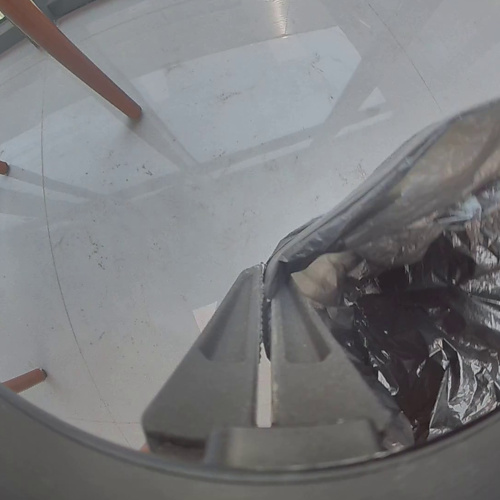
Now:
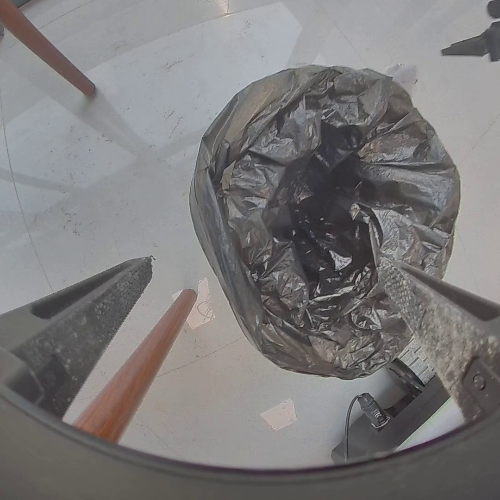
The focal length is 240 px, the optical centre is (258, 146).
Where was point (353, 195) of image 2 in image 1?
[434, 321]
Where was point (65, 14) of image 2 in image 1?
[119, 24]
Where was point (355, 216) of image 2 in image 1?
[432, 354]
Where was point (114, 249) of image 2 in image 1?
[138, 292]
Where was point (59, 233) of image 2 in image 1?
[83, 261]
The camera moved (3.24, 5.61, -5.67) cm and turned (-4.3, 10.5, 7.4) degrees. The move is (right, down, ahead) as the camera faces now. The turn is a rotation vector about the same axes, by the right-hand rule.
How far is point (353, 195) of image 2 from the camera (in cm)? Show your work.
Match in image 1: (434, 321)
Lens distortion: too large to triangulate
Estimated depth ≈ 22.7 cm
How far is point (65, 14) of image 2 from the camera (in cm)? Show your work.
Match in image 1: (119, 24)
Lens distortion: too large to triangulate
Estimated depth ≈ 44.4 cm
